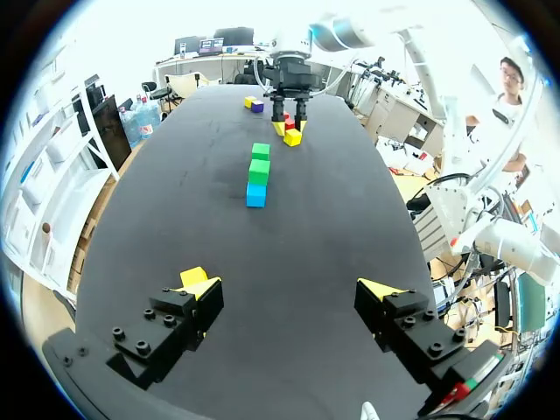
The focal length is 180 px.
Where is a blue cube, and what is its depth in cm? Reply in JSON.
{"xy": [255, 192], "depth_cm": 29.0}
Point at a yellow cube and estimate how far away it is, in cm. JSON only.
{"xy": [193, 276], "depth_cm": 19.9}
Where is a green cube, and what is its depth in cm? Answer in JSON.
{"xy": [259, 168], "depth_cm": 28.1}
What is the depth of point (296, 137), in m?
0.411
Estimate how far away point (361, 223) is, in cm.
32.8
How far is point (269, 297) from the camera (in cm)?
23.0
